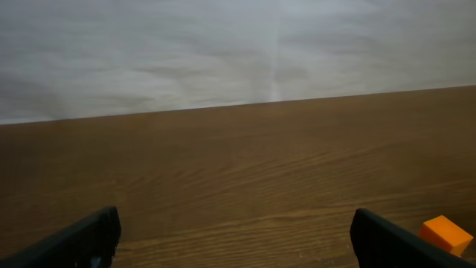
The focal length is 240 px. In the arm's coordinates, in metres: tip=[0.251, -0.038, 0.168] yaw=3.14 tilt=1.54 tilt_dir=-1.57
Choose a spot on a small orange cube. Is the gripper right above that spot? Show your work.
Small orange cube: pixel (440, 231)
Going straight down, the gripper lands: below the picture
Error right in the picture: about 0.186 m
Error up in the picture: about 0.095 m
Picture right, in the arm's axes = (cos(yaw), sin(yaw)) = (cos(3.14), sin(3.14)) = (-1.000, 0.002)
Picture up, in the arm's axes = (-sin(yaw), cos(yaw)) = (-0.002, -1.000)
Move = error right * picture right + error up * picture up = 0.186 * (-1.000, 0.002) + 0.095 * (-0.002, -1.000) = (-0.186, -0.095) m
New position = tip + move = (0.251, -0.038) + (-0.186, -0.095) = (0.065, -0.133) m
Length of the move = sqrt((-0.186)^2 + (-0.095)^2) = 0.209 m
Lined up (within 0.02 m)? 0.209 >= 0.02, so no
